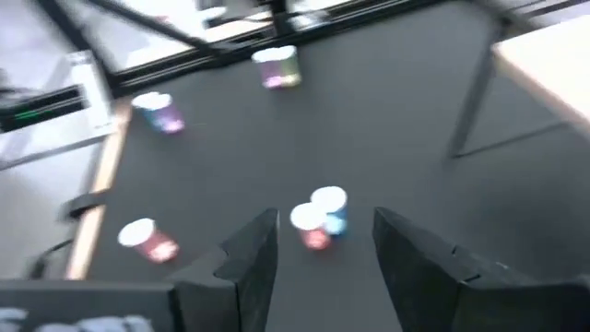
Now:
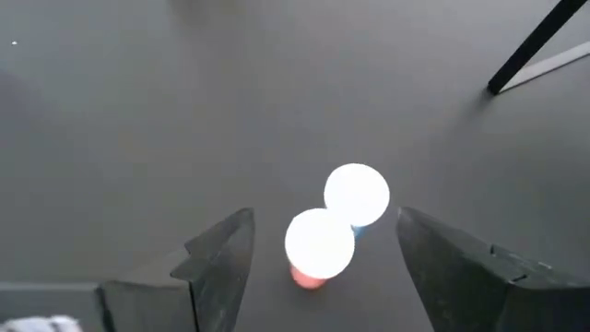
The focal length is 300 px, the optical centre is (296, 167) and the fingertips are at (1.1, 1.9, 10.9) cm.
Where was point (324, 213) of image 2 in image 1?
[312, 205]
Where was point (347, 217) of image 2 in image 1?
[323, 208]
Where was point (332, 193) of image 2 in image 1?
[315, 197]
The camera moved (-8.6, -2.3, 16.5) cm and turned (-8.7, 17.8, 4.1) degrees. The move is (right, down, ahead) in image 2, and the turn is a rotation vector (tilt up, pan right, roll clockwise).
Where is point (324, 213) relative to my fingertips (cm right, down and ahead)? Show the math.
In image 1: (312, 205)
Lens distortion: small
With the camera's turn undone = (312, 205) rotated by (8.7, -17.8, -4.1) degrees = (218, 162)
Disparity in x = 218 - 324 = -106 px
Pixels from centre = 218 - 296 = -78 px
Depth = (focal length * move right - pixels from centre * move ahead) / disparity = (300 * (-8.6) - (-78) * 16.5) / (-106) = (-2580 - (-1287)) / (-106) = -1293 / (-106) = 12.2 cm
Right of the camera = (x - centre x) * depth / focal length = (324 - 296) * 12.2 / 300 = 1.1 cm
Down from the camera = (y - centre y) * depth / focal length = (213 - 167) * 12.2 / 300 = 1.9 cm
From the fingertips = (right, down, depth) - fingertips = (1.1, 1.9, 12.2) - (1.1, 1.9, 10.9) = (0.0, 0.0, 1.3) cm
Would closing now pinch that exact spot? maybe
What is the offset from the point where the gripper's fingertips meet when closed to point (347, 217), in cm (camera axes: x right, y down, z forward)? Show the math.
In image 1: (323, 208)
Lens distortion: small
With the camera's turn undone = (323, 208) rotated by (8.7, -17.8, -4.1) degrees = (230, 164)
Disparity in x = 230 - 347 = -117 px
Pixels from centre = 230 - 296 = -66 px
Depth = (focal length * move right - pixels from centre * move ahead) / disparity = (300 * (-8.6) - (-66) * 16.5) / (-117) = (-2580 - (-1089)) / (-117) = -1491 / (-117) = 12.7 cm
Right of the camera = (x - centre x) * depth / focal length = (347 - 296) * 12.7 / 300 = 2.2 cm
Down from the camera = (y - centre y) * depth / focal length = (217 - 167) * 12.7 / 300 = 2.1 cm
From the fingertips = (right, down, depth) - fingertips = (2.2, 2.1, 12.7) - (1.1, 1.9, 10.9) = (1.1, 0.2, 1.8) cm
Would closing now pinch that exact spot? no
